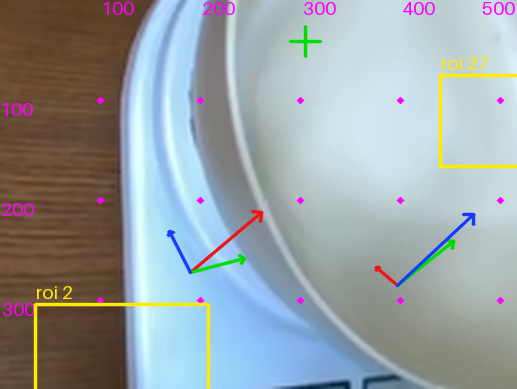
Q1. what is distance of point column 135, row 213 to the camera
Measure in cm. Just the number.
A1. 27

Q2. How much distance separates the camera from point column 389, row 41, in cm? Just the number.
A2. 29

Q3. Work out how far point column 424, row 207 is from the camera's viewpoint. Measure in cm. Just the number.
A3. 29

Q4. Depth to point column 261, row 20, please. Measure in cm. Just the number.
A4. 26

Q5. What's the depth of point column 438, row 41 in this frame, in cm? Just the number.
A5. 30

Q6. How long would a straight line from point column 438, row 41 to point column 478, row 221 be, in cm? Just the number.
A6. 6

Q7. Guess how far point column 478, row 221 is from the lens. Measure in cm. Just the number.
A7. 30

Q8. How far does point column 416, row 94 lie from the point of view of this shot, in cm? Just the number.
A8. 29

